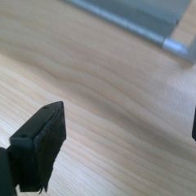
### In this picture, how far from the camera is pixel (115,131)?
15.9 cm.

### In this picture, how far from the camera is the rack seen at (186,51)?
15.6 cm.

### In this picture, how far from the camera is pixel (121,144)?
15.5 cm.

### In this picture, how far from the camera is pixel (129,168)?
14.9 cm.

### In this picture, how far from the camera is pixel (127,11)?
18.5 cm.

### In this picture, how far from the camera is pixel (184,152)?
14.4 cm.

